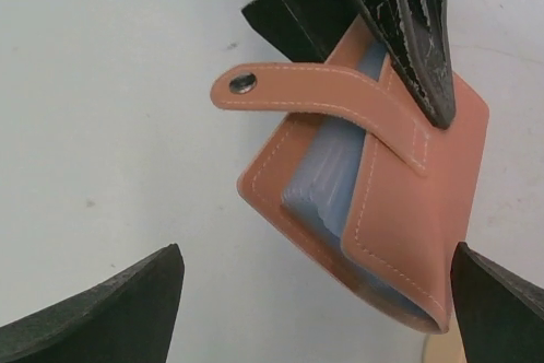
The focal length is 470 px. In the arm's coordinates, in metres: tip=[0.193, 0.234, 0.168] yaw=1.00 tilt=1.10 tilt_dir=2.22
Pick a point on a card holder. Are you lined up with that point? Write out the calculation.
Card holder: at (404, 230)
Going straight down, the gripper lands at: (315, 256)
Gap right in the picture: about 0.019 m
Gap up in the picture: about 0.009 m
Picture right, in the arm's axes = (cos(yaw), sin(yaw)) = (cos(1.00), sin(1.00)) = (0.540, 0.841)
Picture up, in the arm's axes = (-sin(yaw), cos(yaw)) = (-0.841, 0.540)
Move = gap right * picture right + gap up * picture up = 0.019 * (0.540, 0.841) + 0.009 * (-0.841, 0.540) = (0.003, 0.021) m
Goal = tip + move = (0.193, 0.234) + (0.003, 0.021) = (0.196, 0.255) m
Length of the move = sqrt(0.003^2 + 0.021^2) = 0.021 m
Lined up (within 0.02 m)? 0.021 >= 0.02, so no
